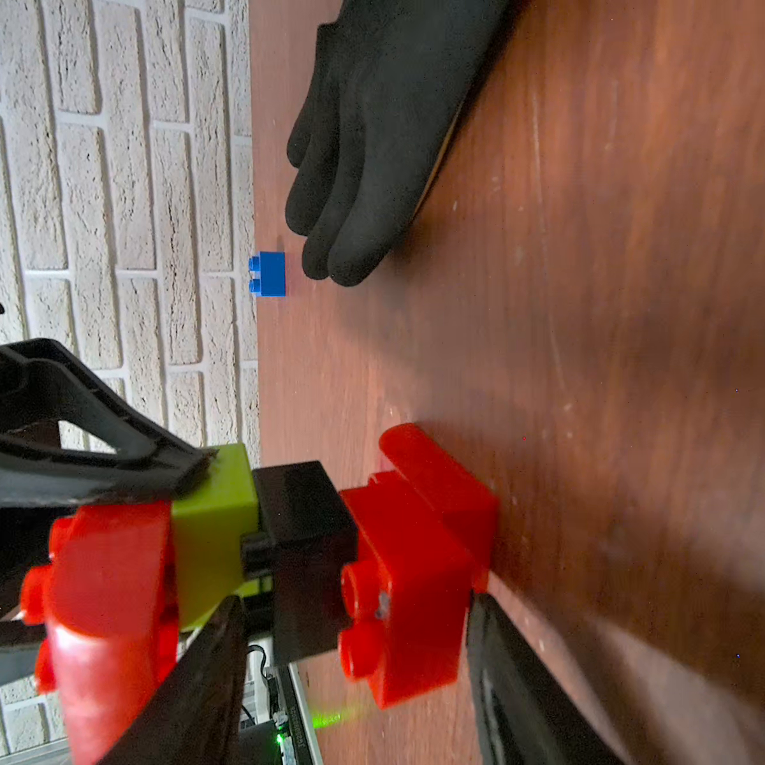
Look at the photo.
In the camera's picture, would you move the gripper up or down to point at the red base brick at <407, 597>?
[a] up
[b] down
[a]
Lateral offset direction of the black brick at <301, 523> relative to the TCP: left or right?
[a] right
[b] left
[b]
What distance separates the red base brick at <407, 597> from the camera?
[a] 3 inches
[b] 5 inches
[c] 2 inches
[a]
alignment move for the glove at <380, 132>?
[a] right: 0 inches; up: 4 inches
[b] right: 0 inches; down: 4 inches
[a]
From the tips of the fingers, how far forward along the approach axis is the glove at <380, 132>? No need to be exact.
2 inches
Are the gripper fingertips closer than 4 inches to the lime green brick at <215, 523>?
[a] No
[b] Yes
[b]
